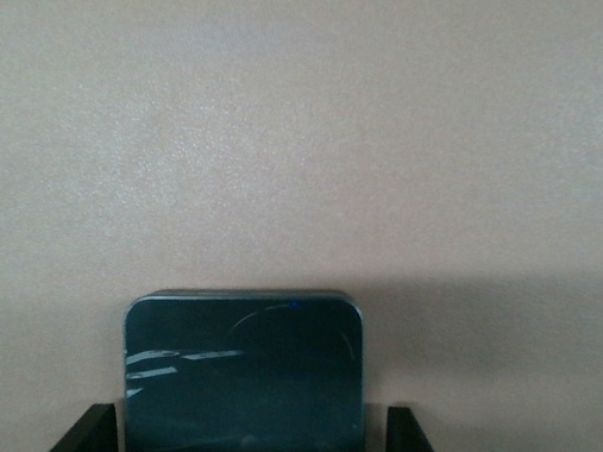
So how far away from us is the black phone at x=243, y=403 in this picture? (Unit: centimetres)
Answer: 13.7 centimetres
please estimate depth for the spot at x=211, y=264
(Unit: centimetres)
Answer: 15.1 centimetres
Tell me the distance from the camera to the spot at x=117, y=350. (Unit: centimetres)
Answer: 15.1 centimetres
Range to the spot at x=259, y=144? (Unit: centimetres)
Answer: 15.2 centimetres
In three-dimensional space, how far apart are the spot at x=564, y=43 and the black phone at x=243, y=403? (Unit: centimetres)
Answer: 15.3 centimetres
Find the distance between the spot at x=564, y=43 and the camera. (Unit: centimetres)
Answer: 15.2 centimetres
